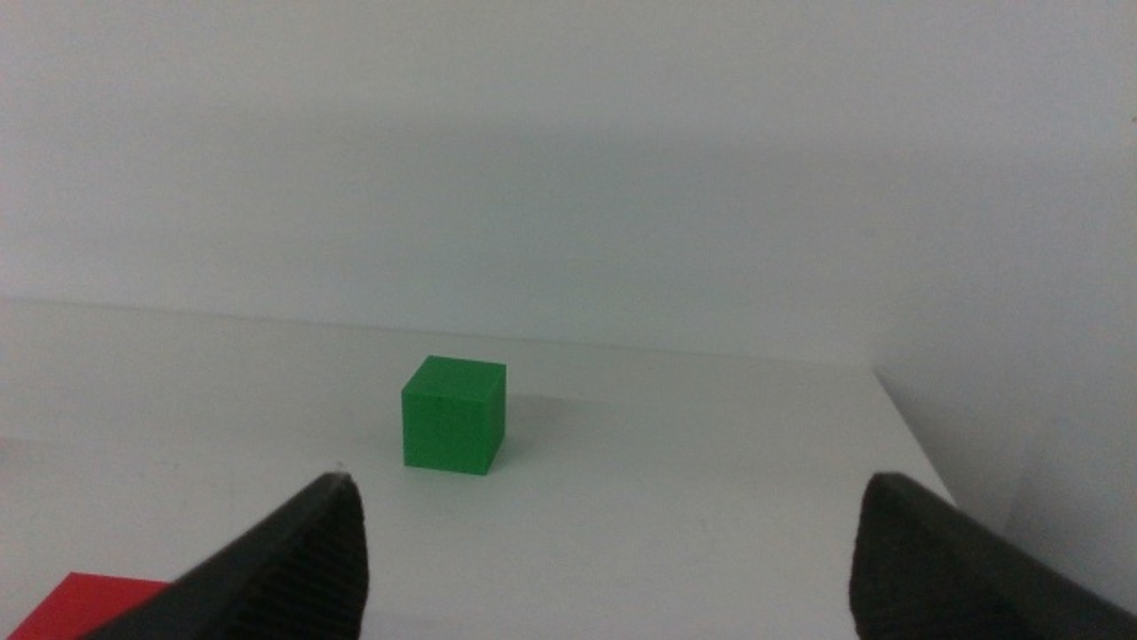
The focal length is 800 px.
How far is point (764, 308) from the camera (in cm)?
64.3
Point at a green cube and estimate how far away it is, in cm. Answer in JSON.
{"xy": [453, 413], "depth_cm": 46.8}
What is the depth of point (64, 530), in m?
0.409
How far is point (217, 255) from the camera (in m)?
0.643
